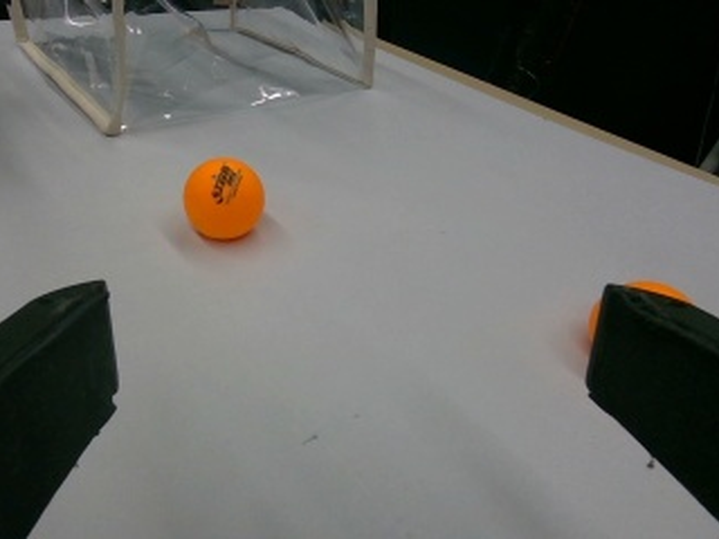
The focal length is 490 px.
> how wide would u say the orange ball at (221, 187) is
Roughly 3.7 centimetres.
